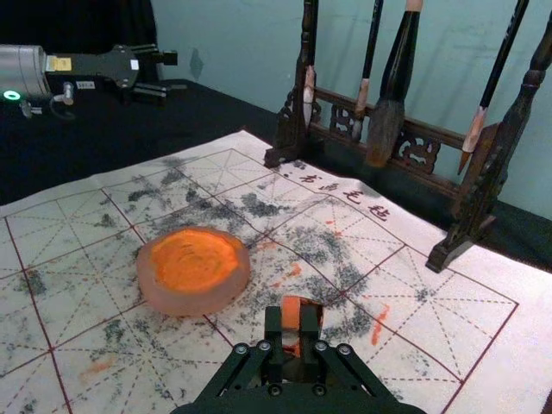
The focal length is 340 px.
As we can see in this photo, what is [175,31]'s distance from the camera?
0.85 meters

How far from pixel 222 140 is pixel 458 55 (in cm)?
34.0

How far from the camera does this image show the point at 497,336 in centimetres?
24.6

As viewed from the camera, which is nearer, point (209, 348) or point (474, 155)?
point (209, 348)

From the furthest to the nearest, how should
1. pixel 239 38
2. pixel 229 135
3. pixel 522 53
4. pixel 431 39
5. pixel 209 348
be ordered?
pixel 239 38 > pixel 229 135 > pixel 431 39 > pixel 522 53 > pixel 209 348

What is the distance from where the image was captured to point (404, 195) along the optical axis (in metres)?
0.41

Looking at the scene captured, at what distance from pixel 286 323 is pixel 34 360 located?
19.4 cm

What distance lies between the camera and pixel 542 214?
14.89 inches

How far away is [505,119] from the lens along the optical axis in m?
0.26

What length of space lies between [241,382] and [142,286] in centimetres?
18.1

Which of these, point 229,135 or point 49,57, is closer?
point 49,57

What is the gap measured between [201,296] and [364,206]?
8.09 inches

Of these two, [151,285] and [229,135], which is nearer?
[151,285]

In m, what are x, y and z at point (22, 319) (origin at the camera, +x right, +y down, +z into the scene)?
(-0.190, 0.085, 0.255)

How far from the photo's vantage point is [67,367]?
224 millimetres

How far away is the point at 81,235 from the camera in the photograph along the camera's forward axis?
0.34 m

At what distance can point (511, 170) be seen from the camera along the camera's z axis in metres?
0.39

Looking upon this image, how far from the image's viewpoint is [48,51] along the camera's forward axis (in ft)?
2.63

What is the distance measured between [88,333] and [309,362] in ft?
0.63

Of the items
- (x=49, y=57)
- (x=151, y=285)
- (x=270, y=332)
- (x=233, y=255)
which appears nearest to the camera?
(x=270, y=332)

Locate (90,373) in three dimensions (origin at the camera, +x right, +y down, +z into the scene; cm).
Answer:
(-12.1, 10.9, 22.1)

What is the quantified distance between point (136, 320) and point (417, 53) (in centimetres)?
43.2

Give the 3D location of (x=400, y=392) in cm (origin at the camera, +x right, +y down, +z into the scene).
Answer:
(8.0, 11.8, 21.4)
